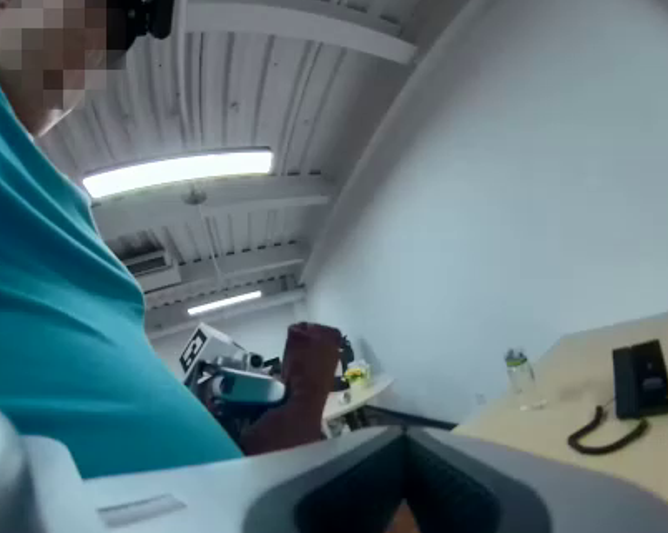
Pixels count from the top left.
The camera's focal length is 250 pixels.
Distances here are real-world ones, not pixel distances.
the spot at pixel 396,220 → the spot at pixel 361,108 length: 1.01 metres.
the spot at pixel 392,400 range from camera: 2.62 metres.
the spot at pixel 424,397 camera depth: 2.04 metres.
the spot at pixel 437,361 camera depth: 1.79 metres.
